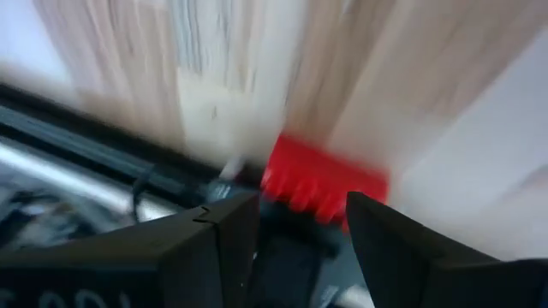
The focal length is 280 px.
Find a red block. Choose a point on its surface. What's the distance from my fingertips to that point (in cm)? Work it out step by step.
Where the fingertips would meet: at (302, 205), depth ≈ 11.0 cm
Red block: at (321, 181), depth ≈ 13.8 cm
Ahead = object depth − fingertip depth = 13.8 − 11.0 = 2.8 cm
Right of the fingertips ≈ 1.2 cm
Down from the fingertips ≈ -0.7 cm
Distance = √(ahead² + right² + down²) = √(2.8² + 1.2² + (-0.7)²) = 3.1 cm
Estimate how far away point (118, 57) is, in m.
0.149
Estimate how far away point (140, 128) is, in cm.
19.3
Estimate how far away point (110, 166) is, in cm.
22.5
